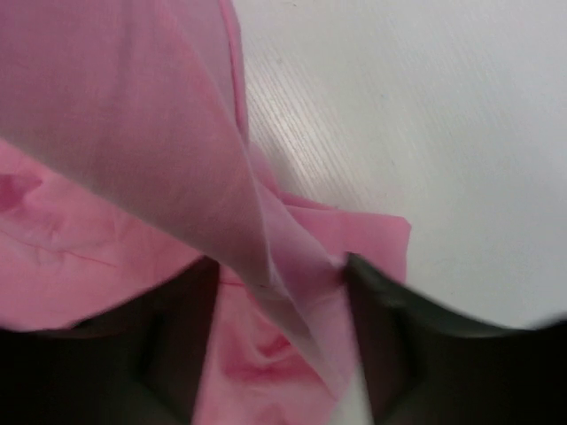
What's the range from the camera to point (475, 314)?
That's 9.0 in.
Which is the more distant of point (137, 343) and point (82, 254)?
The more distant is point (82, 254).
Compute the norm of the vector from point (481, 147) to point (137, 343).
Estimated: 9.2 in.
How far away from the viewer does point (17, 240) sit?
I'd estimate 9.1 in.
